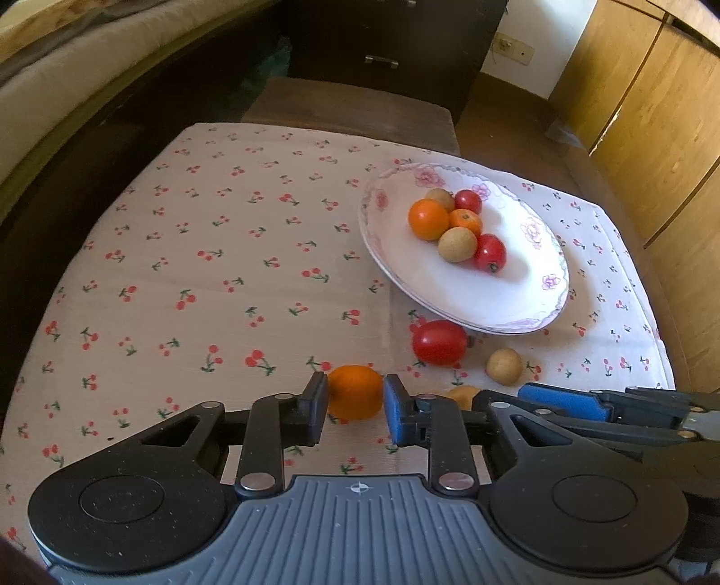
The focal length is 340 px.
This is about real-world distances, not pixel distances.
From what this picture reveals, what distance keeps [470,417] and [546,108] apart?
4.967ft

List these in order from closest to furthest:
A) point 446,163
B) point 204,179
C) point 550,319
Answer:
point 550,319, point 204,179, point 446,163

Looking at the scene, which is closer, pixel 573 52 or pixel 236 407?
pixel 236 407

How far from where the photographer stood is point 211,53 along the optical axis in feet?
1.225

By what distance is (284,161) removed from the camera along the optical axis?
0.313m

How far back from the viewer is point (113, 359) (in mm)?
171

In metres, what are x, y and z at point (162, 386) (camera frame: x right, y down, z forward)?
(-0.118, 0.049, 0.173)

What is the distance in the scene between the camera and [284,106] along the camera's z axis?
1.230ft

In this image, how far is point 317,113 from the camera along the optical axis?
1.231ft

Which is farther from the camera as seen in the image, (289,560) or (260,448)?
(260,448)

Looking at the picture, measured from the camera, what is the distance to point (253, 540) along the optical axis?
1.72 inches

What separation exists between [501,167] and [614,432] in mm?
957

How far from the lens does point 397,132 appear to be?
0.380m

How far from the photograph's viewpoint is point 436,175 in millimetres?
300

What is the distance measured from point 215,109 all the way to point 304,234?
1.291 ft

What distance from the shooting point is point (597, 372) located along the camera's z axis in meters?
0.238

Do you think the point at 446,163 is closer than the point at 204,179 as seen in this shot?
No

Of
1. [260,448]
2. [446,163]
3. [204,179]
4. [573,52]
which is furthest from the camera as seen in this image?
[573,52]

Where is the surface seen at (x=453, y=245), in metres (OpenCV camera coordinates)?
(0.072, -0.045, 0.248)

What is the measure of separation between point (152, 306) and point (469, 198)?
270 mm

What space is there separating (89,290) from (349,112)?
36.3 centimetres

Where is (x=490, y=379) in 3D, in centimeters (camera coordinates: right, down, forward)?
(9.2, 5.2, 22.0)

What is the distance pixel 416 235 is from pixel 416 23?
0.787 m
